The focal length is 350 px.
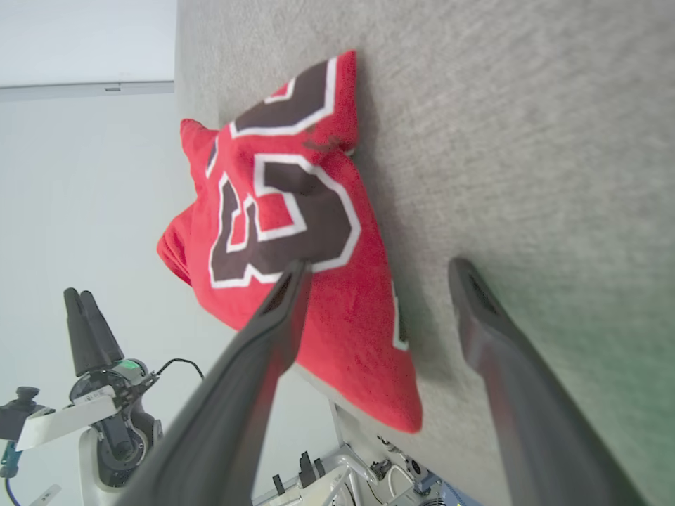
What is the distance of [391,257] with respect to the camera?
129 millimetres

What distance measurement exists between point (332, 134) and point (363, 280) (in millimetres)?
48

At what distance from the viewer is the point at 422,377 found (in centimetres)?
14.1

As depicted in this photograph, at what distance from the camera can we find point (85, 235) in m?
0.92

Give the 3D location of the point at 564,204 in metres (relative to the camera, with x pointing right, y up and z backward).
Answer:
(0.049, 0.011, -0.069)

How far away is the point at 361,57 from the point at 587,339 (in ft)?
0.34

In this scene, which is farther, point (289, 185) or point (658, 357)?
point (289, 185)

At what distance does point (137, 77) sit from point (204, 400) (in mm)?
1135

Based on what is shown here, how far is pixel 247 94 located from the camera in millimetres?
206

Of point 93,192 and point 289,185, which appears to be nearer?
point 289,185

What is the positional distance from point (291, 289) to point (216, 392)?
0.105ft

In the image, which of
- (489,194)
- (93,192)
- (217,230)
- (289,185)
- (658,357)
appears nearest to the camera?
(658,357)

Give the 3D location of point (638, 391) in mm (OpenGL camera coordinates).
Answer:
(66, -31, -67)

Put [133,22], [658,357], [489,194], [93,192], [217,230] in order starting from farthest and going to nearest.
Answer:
[93,192], [133,22], [217,230], [489,194], [658,357]

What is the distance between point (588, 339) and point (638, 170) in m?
0.04

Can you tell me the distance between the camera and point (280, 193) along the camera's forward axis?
113 millimetres

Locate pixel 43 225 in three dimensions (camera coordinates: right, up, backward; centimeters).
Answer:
(-71.2, 6.6, -88.4)

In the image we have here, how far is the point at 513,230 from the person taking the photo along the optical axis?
0.08 m

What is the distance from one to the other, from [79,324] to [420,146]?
0.37 m

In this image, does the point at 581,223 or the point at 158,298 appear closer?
the point at 581,223

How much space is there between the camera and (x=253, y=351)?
7.6 cm

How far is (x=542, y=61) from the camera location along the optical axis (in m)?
0.06

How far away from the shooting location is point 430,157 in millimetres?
96
